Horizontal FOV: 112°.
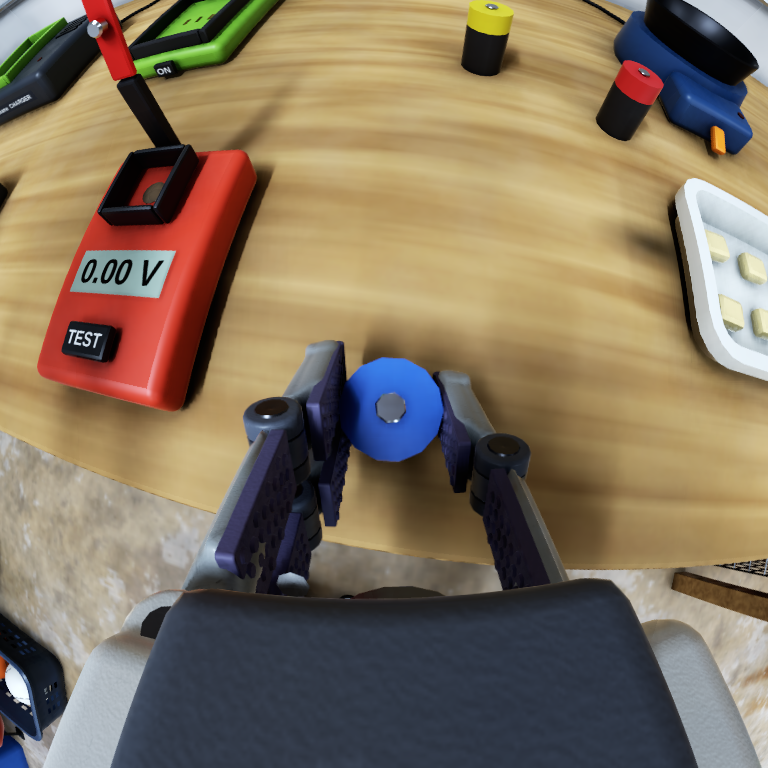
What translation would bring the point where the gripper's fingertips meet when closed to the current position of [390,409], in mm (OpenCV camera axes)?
(0, -4, -13)

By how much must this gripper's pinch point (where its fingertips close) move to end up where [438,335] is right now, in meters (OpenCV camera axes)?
(0.024, -0.035, 0.055)

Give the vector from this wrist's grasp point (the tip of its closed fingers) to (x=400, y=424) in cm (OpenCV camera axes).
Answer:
(0.3, 0.1, -1.2)

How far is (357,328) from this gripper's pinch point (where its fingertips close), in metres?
0.070

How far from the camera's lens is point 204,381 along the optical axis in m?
0.185

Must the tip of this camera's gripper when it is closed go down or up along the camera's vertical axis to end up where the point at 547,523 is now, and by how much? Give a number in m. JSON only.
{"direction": "down", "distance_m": 0.055}

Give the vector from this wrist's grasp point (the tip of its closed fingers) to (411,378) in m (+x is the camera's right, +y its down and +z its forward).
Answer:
(0.006, -0.013, -0.009)

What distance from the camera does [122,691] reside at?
27mm

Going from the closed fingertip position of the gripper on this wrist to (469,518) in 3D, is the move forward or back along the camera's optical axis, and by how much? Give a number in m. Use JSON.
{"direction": "forward", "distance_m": 0.036}

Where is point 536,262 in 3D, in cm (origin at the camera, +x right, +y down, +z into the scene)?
(8.3, -6.6, 19.6)

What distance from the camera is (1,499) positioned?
1.029 meters

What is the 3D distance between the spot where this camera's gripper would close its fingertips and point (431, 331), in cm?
7.0

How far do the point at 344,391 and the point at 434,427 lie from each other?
0.030 m

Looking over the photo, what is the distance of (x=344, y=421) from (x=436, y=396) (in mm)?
30

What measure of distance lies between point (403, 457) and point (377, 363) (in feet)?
0.101

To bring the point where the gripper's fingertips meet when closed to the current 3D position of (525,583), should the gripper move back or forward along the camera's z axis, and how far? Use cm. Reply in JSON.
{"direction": "back", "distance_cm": 6.9}

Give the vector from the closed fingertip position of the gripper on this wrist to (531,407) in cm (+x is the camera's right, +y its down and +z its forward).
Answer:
(6.9, 0.0, 4.7)

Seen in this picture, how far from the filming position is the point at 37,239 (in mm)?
214

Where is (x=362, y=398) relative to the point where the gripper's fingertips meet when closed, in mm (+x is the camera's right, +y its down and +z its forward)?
(-9, -7, -10)

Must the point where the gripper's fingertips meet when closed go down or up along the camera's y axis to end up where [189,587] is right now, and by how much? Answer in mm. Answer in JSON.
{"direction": "down", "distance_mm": 21}
